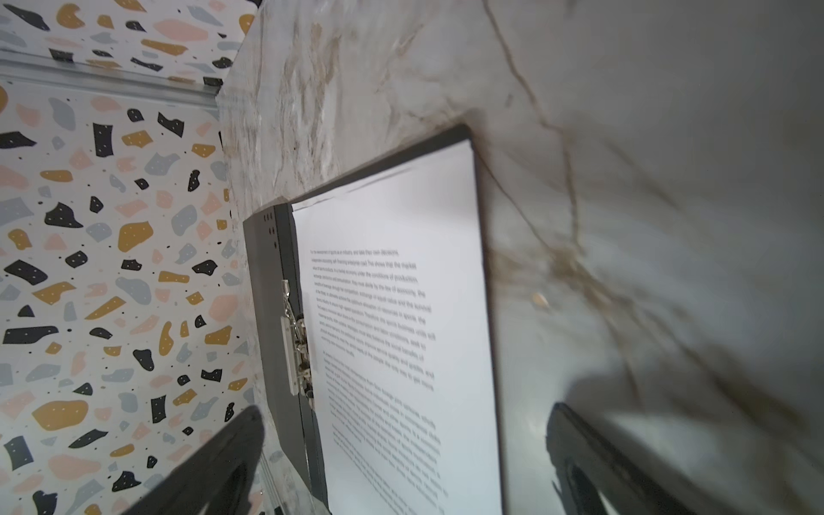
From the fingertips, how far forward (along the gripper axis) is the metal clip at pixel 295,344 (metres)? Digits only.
0.161
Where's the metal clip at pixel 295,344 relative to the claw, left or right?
left
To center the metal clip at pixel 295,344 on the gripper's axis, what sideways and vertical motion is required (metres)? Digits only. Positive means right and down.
[-0.109, 0.118]
